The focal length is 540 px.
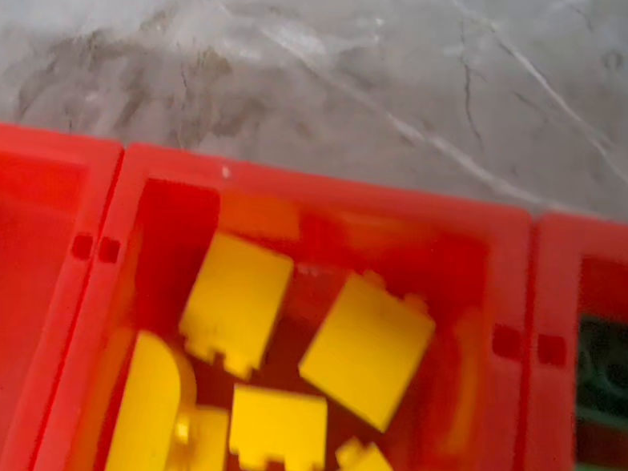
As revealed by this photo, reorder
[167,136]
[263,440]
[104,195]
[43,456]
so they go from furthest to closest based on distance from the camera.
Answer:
[167,136]
[263,440]
[104,195]
[43,456]

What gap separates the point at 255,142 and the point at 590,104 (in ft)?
0.46

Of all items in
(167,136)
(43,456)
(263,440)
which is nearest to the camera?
(43,456)

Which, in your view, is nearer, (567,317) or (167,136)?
(567,317)

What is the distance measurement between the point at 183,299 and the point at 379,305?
0.08m

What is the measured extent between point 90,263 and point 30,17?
0.623 ft

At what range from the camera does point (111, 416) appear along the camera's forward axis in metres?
0.17

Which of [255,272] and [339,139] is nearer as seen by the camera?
[255,272]

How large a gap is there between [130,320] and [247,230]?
5.1 centimetres

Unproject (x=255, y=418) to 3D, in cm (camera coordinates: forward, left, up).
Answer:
(18.8, 2.2, -5.9)

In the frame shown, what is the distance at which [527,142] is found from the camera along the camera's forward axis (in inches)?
9.94

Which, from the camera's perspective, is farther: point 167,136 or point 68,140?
point 167,136

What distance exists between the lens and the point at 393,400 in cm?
19.1

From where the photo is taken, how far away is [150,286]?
0.18 m

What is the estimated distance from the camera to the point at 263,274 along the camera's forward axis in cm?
20.1

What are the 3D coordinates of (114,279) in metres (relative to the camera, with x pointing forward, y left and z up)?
(0.153, 0.060, -0.013)

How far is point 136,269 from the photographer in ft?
0.55

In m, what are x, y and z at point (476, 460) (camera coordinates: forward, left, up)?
(0.146, -0.037, -0.051)

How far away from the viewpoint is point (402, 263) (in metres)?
0.19

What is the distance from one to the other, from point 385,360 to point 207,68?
6.10 inches

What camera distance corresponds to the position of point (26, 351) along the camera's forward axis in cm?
22.1

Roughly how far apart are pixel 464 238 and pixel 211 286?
88 mm

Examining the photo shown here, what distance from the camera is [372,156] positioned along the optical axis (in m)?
0.25
